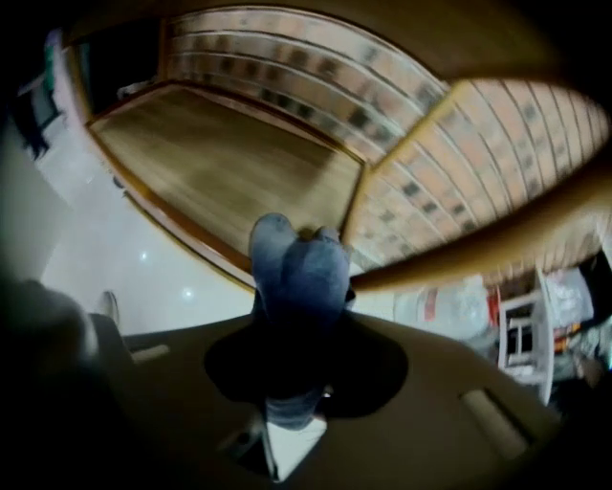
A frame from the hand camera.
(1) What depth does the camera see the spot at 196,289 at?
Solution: 45.8 cm.
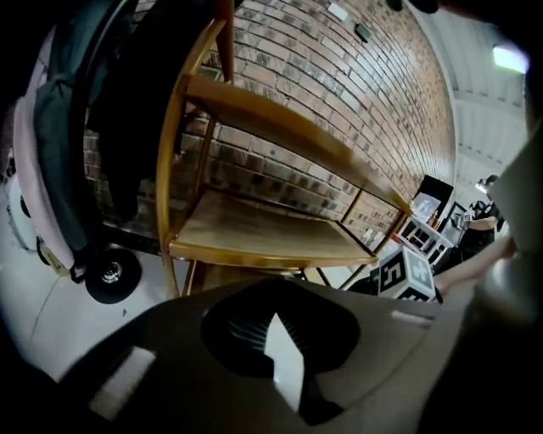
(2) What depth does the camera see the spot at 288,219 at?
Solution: 47.8 cm.
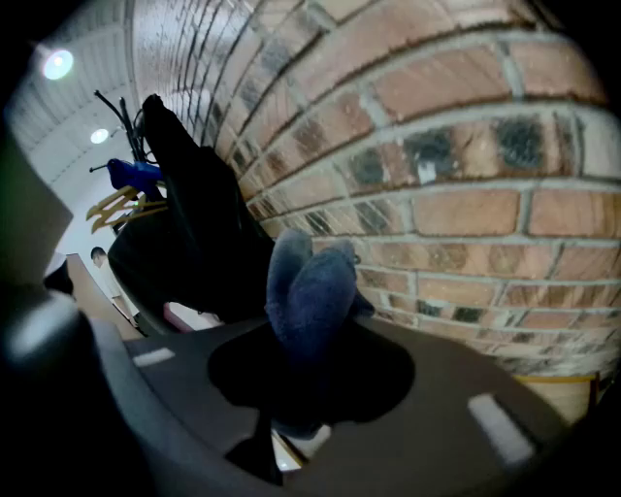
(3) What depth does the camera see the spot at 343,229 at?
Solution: 21.8 cm.
